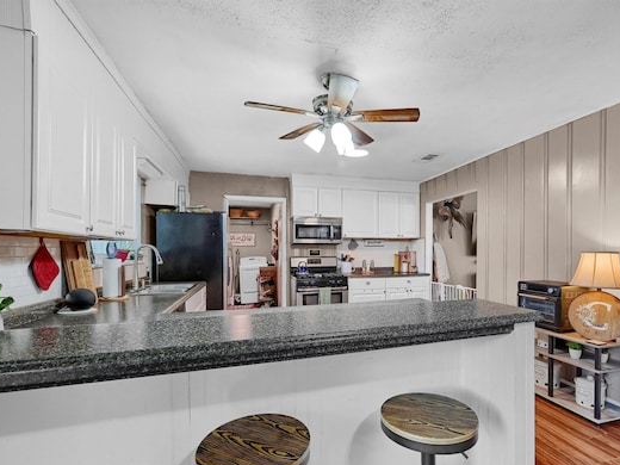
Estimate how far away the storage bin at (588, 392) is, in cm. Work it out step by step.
Edge pixels: (590, 375), (590, 408)
True span ≈ 25.3 cm
Span in the image = 408 − 375 = 33 px
Focal length ≈ 330 px
Distance = focal length × true span / span in the image = 330 × 25.3 / 33 = 253.0 cm
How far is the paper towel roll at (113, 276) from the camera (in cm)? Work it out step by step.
Edge pixels: (112, 258), (111, 298)
True span ≈ 27.2 cm
Span in the image = √((112 − 111)² + (298 − 258)²) = 40 px
Distance = focal length × true span / span in the image = 330 × 27.2 / 40 = 224.4 cm
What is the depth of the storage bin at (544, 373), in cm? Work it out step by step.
Edge pixels: (545, 360), (545, 387)
True span ≈ 23.1 cm
Span in the image = 387 − 360 = 27 px
Distance = focal length × true span / span in the image = 330 × 23.1 / 27 = 282.3 cm
